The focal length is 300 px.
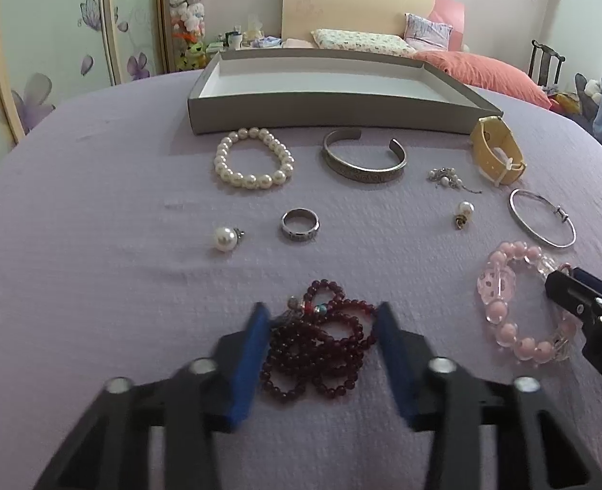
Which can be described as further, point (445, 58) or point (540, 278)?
point (445, 58)

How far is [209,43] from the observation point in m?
1.707

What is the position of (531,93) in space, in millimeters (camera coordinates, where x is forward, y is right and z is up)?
(967, 1116, 746)

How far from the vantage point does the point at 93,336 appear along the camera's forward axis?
116 millimetres

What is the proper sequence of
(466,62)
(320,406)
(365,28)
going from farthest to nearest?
(365,28) > (466,62) > (320,406)

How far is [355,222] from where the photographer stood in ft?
0.563

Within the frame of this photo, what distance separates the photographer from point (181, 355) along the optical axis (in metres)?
0.115

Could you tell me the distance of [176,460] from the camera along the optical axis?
0.143 ft

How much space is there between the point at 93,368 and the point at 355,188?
18.9 centimetres

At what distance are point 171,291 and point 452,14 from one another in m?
2.704

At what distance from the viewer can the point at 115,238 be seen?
0.518ft

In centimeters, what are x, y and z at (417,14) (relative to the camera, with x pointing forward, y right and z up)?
(162.3, 86.2, 179.1)

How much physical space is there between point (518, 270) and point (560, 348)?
0.192ft

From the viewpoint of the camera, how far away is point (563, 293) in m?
0.117

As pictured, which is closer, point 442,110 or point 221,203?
point 221,203

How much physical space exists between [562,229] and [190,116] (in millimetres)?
337

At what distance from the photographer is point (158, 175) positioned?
200 mm
